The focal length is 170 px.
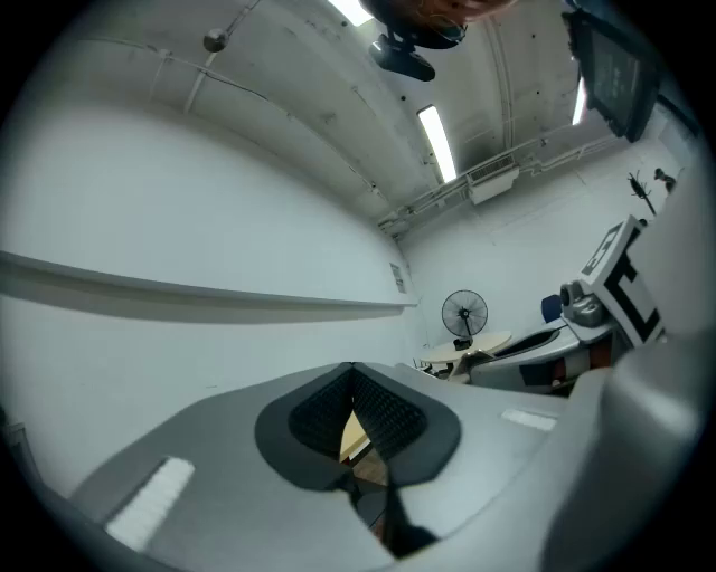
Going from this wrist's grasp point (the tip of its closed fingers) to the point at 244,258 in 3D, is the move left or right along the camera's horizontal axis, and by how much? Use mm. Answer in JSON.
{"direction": "left", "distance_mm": 696}

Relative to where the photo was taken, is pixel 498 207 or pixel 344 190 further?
pixel 498 207

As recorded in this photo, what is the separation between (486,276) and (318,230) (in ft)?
9.657

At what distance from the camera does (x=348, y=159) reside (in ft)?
5.992

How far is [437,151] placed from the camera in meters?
1.611

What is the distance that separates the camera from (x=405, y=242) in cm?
376.5

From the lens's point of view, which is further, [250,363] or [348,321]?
[348,321]

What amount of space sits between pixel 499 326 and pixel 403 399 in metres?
3.424

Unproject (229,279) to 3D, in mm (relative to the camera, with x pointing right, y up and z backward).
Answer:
(-698, 26, -800)

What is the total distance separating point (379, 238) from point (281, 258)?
218.1 centimetres

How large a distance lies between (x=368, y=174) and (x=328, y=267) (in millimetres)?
1774

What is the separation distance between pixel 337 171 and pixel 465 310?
295.7cm

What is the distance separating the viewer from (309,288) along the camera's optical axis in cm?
126.3

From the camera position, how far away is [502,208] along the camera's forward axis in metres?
2.523

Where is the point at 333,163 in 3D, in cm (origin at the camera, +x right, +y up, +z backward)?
(-29.4, 155.9, -188.2)

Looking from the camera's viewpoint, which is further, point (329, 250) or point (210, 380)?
point (329, 250)

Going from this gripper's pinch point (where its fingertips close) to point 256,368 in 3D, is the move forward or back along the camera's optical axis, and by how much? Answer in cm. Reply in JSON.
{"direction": "forward", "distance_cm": 76.7}

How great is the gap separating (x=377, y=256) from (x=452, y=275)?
1.618 m

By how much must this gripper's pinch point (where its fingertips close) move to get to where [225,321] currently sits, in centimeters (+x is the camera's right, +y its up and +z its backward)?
(-78.6, -16.4, -72.9)

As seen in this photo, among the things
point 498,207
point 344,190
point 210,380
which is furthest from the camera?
point 498,207

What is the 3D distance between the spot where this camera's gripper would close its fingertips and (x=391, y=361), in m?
2.196

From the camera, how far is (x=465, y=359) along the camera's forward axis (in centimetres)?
14.7

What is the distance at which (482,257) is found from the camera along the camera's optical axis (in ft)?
8.877

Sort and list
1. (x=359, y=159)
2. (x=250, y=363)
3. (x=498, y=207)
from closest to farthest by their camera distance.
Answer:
(x=250, y=363) < (x=359, y=159) < (x=498, y=207)

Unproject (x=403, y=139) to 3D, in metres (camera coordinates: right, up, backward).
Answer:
(0.635, 2.000, -1.837)

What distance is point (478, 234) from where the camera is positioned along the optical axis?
279.9 centimetres

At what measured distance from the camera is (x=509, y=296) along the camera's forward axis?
7.654 feet
